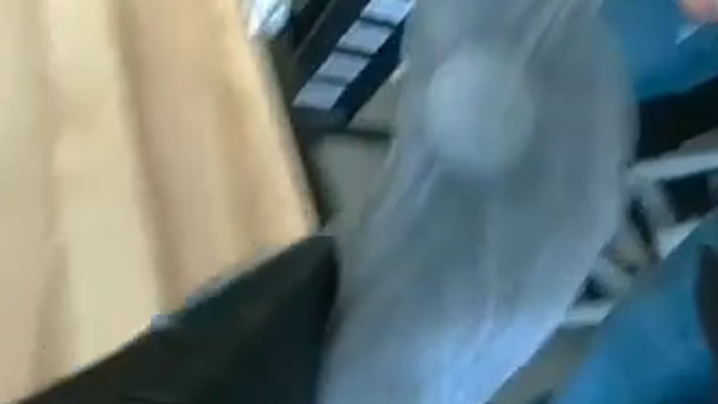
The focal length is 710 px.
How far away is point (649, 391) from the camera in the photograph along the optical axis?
0.853m

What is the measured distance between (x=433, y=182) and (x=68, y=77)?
0.333 m

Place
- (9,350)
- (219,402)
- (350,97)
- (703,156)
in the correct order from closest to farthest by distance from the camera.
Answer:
(219,402)
(9,350)
(350,97)
(703,156)

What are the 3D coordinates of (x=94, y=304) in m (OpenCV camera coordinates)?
(-0.112, 0.044, 0.329)

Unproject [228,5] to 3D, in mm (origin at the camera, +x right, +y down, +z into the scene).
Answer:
(-87, -133, 488)

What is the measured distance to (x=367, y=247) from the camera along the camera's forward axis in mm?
104

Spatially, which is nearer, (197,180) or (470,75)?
(470,75)

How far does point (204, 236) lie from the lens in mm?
377

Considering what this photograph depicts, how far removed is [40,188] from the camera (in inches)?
13.58

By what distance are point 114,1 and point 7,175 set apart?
0.142 meters

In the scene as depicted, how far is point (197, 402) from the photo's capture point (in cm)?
6.6

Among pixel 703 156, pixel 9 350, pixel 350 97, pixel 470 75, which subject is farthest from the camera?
pixel 703 156

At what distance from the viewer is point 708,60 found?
1.413 m

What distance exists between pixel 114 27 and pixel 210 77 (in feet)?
0.192

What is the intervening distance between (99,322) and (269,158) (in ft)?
0.467

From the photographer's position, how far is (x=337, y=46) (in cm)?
67.5

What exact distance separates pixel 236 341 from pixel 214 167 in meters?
0.339

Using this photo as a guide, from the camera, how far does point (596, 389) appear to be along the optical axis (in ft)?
3.010

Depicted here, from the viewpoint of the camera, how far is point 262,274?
0.311 ft

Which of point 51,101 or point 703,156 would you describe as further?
point 703,156

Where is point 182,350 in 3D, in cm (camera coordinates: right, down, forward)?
(-1.7, 1.4, 7.4)

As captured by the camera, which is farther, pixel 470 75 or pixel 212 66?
pixel 212 66
